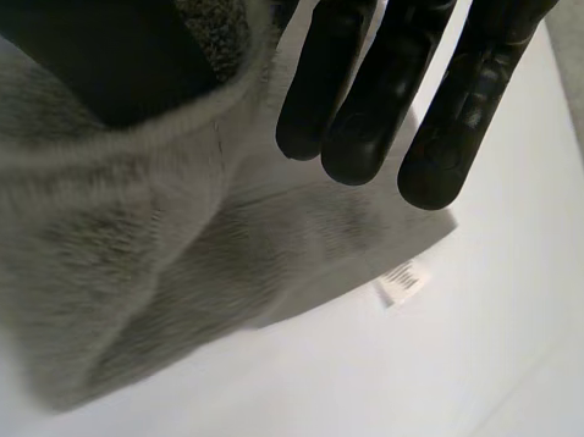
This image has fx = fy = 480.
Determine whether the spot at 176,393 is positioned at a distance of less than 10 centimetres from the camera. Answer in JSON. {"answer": false}
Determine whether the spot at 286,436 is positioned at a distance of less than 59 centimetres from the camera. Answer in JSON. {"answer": true}
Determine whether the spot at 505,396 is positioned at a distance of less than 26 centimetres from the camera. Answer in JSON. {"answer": false}
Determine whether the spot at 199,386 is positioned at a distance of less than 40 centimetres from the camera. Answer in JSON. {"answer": true}
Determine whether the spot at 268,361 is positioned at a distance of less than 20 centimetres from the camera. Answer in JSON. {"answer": false}
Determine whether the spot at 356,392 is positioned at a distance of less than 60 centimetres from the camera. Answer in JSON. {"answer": true}
